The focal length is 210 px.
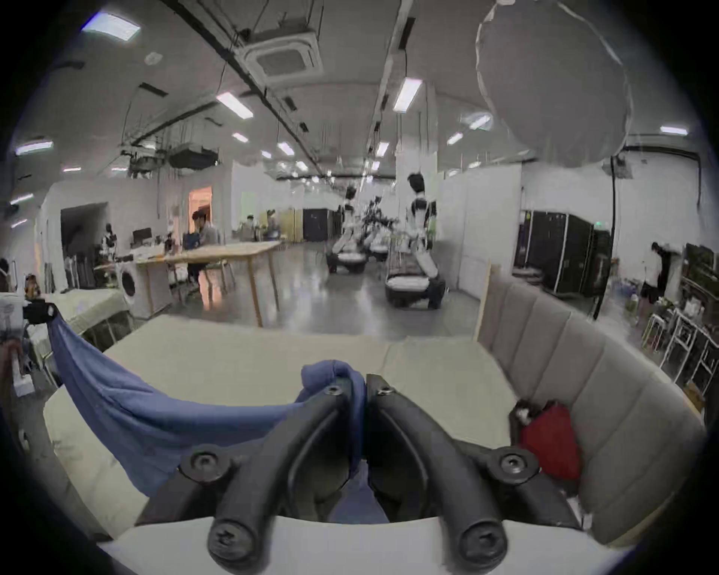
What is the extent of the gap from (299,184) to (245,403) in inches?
324.74

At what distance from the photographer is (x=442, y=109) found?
4737mm

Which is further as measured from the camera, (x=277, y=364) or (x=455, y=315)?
(x=455, y=315)

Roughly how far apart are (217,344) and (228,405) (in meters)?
0.421

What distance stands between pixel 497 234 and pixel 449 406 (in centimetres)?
232.1

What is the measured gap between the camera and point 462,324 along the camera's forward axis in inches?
79.99

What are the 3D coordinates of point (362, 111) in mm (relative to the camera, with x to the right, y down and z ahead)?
(89, -5789, 5410)

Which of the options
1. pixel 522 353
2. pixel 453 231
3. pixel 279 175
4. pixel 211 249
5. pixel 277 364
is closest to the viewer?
pixel 522 353

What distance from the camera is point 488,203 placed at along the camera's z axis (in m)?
2.227

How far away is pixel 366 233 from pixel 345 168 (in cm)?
448.5

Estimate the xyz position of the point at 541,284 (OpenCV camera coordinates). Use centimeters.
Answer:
(314.5, -6.3, 280.6)

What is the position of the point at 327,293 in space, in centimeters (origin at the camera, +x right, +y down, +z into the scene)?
(-45.1, 8.0, 292.5)

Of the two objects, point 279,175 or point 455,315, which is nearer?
point 455,315

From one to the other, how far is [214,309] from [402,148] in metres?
5.600

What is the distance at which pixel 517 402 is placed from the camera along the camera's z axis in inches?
18.65

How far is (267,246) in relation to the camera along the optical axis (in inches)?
77.95

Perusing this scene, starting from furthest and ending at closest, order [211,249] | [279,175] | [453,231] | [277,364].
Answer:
[279,175]
[453,231]
[211,249]
[277,364]

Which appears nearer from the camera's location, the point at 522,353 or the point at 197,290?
the point at 522,353

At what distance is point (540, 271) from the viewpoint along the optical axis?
2860mm

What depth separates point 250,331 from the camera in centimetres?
99.7

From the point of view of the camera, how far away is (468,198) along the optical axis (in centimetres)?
260.8

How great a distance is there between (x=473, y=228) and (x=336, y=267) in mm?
2309

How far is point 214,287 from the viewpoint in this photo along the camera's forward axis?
3.050m
